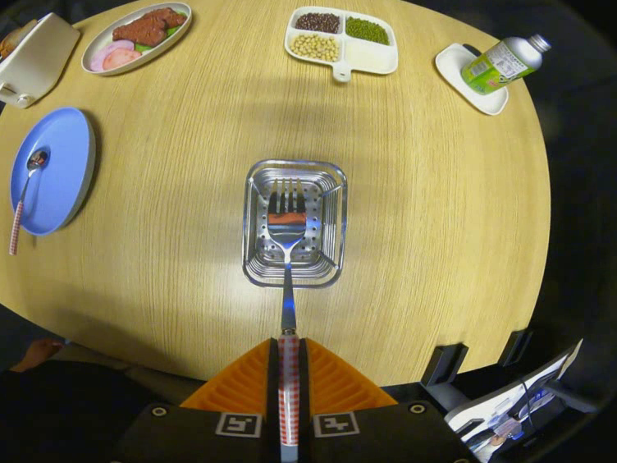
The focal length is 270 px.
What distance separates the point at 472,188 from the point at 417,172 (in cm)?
8.4

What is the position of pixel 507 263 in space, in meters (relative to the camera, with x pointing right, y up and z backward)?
(0.287, -0.050, -0.307)

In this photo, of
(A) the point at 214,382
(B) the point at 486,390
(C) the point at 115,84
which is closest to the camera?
(A) the point at 214,382

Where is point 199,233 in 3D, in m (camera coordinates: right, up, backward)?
(-0.119, -0.002, -0.279)

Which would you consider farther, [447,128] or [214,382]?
[447,128]

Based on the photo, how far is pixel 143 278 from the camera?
277 millimetres

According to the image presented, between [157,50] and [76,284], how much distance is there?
1.296ft

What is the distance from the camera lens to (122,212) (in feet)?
0.887

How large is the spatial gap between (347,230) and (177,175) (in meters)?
0.203

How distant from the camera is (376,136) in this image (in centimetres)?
28.3

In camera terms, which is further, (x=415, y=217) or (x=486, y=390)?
(x=486, y=390)

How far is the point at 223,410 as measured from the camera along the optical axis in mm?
69

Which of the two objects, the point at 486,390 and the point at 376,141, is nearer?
the point at 376,141

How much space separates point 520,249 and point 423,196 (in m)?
0.199

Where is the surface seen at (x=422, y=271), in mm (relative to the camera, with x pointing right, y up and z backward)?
(136, -53, -296)

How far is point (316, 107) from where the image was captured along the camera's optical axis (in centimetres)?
27.8

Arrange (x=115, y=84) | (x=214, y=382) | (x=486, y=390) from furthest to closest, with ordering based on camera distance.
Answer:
(x=486, y=390) → (x=115, y=84) → (x=214, y=382)

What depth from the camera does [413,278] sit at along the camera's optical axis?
0.296 m

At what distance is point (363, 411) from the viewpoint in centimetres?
6.5

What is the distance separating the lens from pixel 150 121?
268mm

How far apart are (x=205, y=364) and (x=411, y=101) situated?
0.464 meters

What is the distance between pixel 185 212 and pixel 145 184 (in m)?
0.068

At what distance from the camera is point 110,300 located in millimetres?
274
